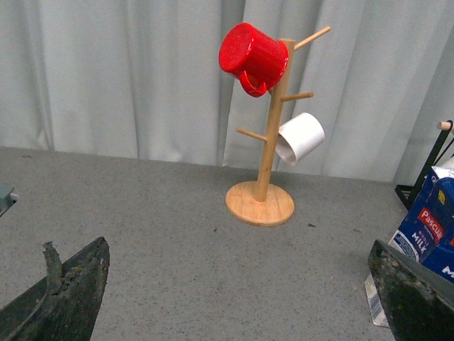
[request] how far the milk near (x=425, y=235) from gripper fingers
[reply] About 334 mm.
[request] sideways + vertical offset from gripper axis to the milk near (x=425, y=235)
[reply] 231 mm to the right; 145 mm down.
